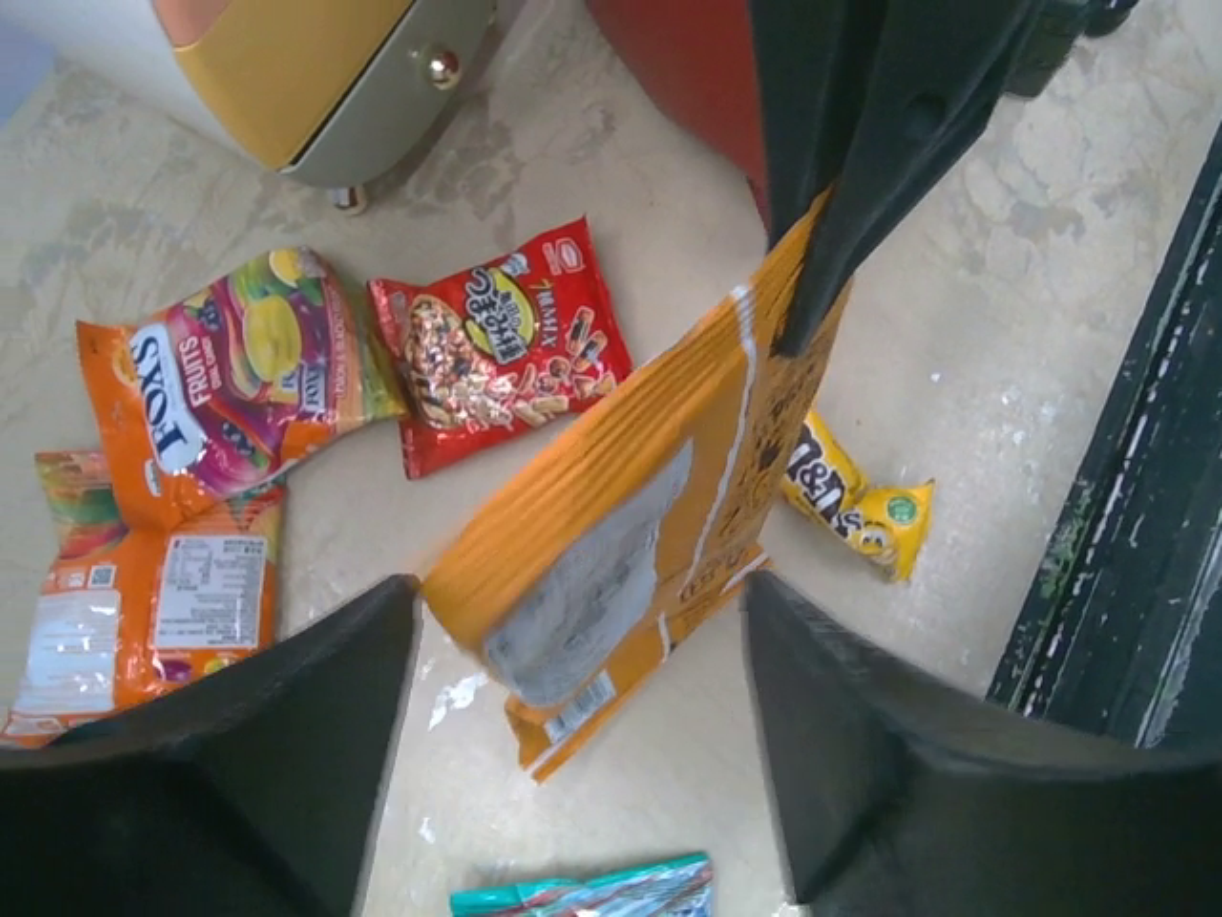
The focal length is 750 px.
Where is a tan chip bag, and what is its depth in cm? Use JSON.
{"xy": [617, 543], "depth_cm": 17.3}
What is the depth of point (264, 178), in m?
0.472
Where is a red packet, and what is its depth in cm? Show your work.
Location: (506, 344)
Edges: (404, 376), (611, 315)
Size in the image = √((611 - 404)² + (376 - 315)²) = 216 px
True size ≈ 12.2 cm
Distance from the camera = focal length · true size / size in the image = 750 · 12.2 / 216 = 42.4 cm
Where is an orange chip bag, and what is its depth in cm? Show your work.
Location: (146, 610)
Edges: (41, 597), (274, 628)
Size in the image = √((274 - 41)² + (628 - 597)²) = 235 px
True size ≈ 11.7 cm
Distance from the camera = focal length · true size / size in the image = 750 · 11.7 / 235 = 37.3 cm
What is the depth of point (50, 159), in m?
0.477
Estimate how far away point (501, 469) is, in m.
0.434
